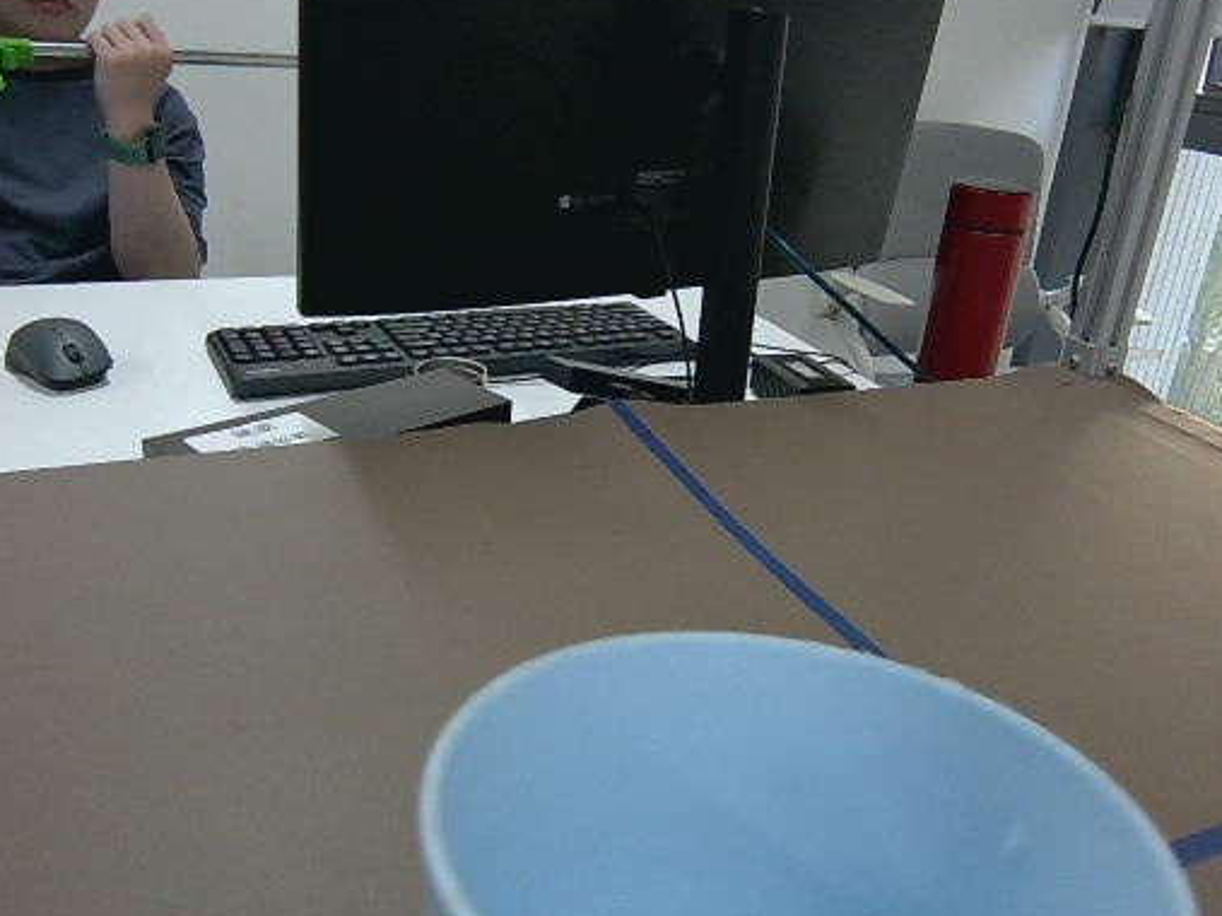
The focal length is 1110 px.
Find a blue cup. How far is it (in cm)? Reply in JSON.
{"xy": [697, 837], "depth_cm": 18.4}
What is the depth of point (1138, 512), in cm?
61.2
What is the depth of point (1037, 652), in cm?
47.4
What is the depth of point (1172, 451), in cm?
69.6
